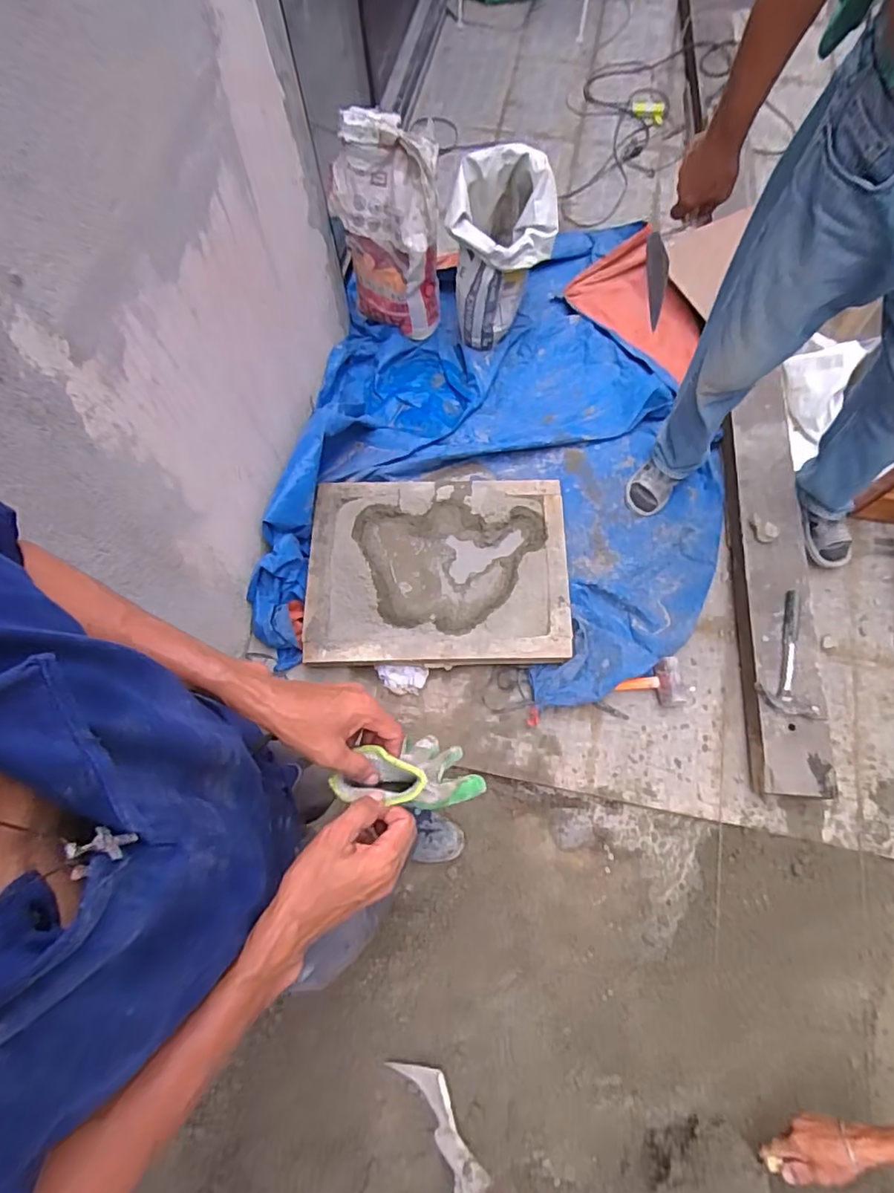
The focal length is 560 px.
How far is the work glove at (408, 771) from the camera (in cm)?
55.8
